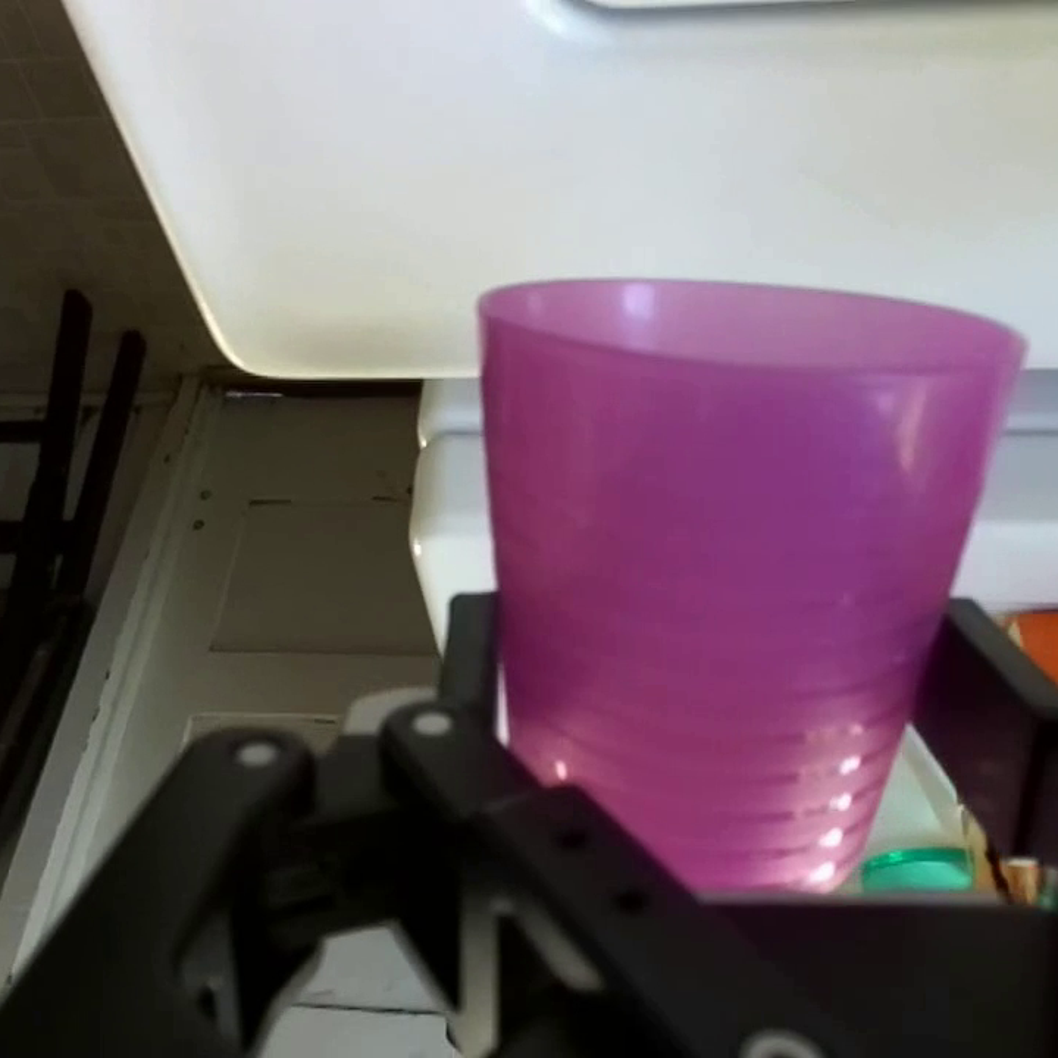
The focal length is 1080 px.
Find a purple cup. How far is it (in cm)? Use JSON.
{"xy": [741, 431], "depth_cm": 11.6}
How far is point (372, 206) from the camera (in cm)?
22.4
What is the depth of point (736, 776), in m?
0.14
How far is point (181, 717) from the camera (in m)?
1.36
